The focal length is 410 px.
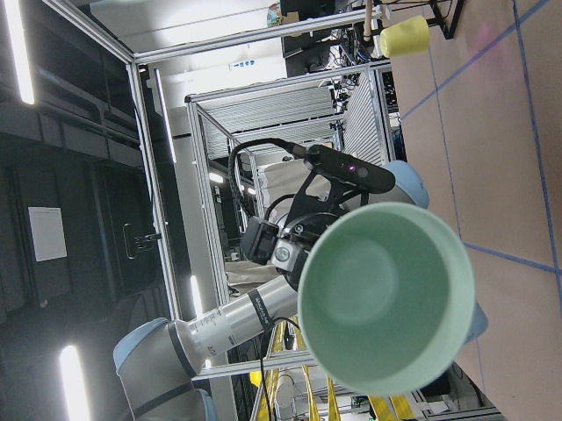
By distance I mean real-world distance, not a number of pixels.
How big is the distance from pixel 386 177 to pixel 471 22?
21.70 inches

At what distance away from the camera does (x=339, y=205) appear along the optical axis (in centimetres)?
43.8

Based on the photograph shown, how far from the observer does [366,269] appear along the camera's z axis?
294mm

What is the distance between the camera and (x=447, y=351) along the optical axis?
25.2 cm

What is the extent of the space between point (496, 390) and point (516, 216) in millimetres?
490

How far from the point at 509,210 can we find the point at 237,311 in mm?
539

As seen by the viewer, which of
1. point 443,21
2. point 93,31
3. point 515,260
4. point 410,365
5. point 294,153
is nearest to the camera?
point 410,365

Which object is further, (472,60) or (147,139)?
(147,139)

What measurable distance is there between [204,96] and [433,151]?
56.04 inches

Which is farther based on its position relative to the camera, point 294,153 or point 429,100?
point 429,100

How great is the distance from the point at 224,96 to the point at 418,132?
50.43 inches

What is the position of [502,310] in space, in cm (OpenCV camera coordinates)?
(47.3, 21.7, 87.0)

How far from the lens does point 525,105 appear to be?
2.151 feet

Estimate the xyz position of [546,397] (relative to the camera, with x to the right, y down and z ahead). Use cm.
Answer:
(48.7, 34.8, 74.3)

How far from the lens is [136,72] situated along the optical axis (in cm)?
146.1

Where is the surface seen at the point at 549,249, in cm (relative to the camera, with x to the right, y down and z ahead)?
(43.3, 6.6, 65.7)

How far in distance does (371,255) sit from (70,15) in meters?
1.171

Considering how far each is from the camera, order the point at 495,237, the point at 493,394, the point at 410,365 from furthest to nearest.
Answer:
1. the point at 493,394
2. the point at 495,237
3. the point at 410,365

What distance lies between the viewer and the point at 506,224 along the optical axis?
2.585 ft

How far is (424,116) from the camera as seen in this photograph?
1158mm

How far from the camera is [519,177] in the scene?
71.1 centimetres

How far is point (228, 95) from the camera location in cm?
222.7

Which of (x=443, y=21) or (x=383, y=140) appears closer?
(x=443, y=21)
